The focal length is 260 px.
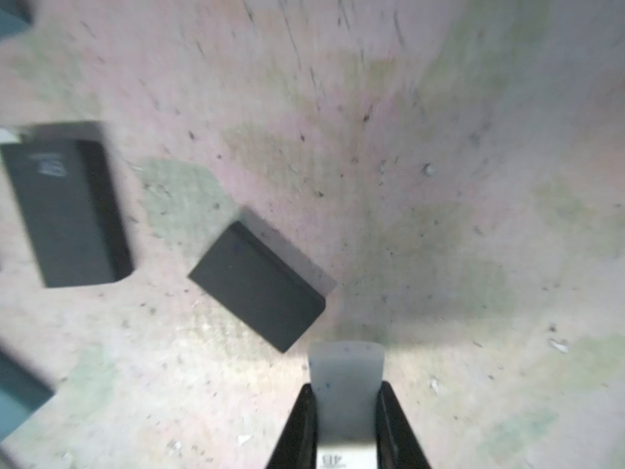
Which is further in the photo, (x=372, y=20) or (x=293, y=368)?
(x=293, y=368)

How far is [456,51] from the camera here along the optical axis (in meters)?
0.088

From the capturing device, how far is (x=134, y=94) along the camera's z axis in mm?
95

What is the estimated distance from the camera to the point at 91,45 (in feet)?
0.306

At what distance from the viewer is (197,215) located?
103 millimetres

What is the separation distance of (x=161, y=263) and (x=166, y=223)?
15 mm

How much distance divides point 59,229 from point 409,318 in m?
0.131

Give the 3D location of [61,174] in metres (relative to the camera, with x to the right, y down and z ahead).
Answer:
(-0.080, -0.018, 0.094)

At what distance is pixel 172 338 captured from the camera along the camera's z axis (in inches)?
4.49

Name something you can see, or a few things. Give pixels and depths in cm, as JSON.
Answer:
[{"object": "eraser", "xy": [345, 362], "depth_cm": 8.2}]

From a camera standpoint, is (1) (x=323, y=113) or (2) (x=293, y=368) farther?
(2) (x=293, y=368)

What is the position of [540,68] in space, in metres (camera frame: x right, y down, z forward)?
(0.081, -0.055, 0.087)

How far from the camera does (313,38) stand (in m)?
0.089

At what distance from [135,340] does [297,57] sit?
0.119m

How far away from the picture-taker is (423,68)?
0.089m

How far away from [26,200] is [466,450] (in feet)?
0.667

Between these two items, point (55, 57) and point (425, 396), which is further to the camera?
point (425, 396)

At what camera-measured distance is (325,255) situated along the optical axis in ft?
0.342
